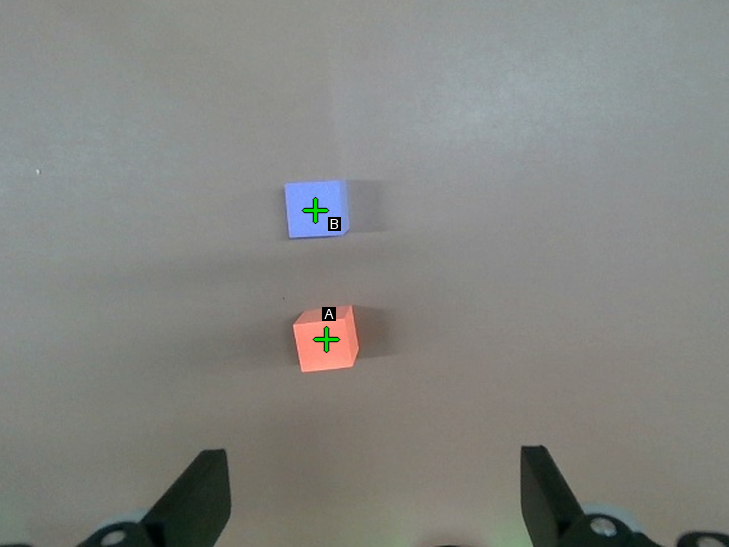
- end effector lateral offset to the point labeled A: left 3.2 inches
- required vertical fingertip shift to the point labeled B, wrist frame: up 3.4 inches
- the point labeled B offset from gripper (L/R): left 3.4 inches
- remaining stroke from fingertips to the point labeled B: 15.6 inches
